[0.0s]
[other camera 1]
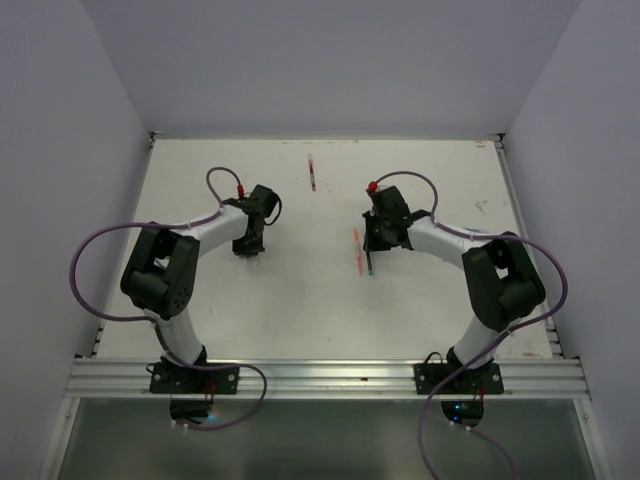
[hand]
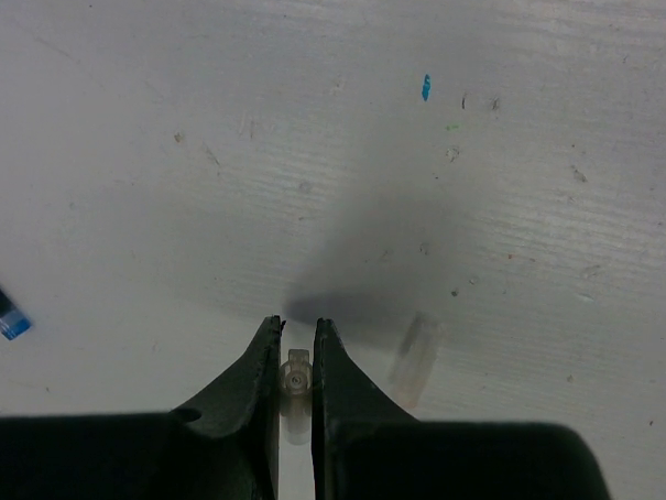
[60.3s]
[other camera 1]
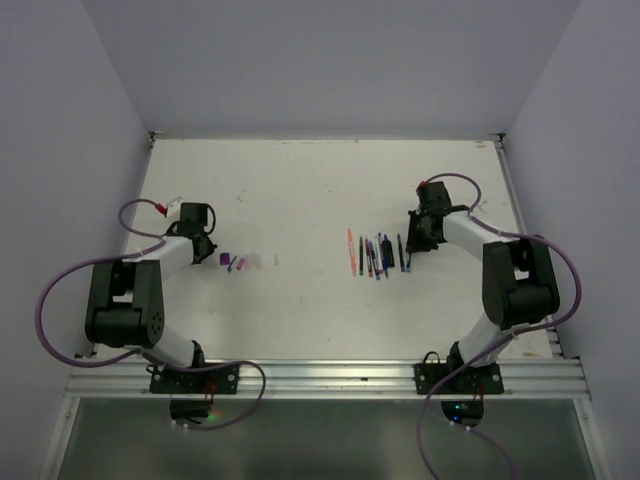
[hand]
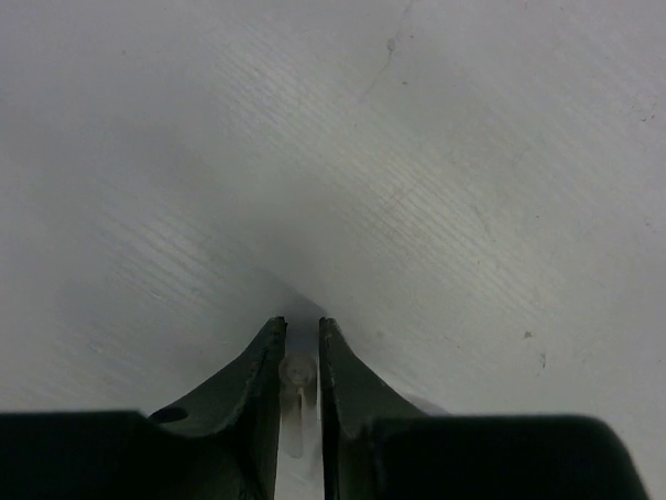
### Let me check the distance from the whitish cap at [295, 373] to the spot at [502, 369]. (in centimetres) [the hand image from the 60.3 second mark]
7.6 cm

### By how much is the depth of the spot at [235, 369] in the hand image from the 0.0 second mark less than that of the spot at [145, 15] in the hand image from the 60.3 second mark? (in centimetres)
3.4 cm

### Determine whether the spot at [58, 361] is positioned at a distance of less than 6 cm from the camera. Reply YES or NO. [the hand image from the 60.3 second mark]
NO

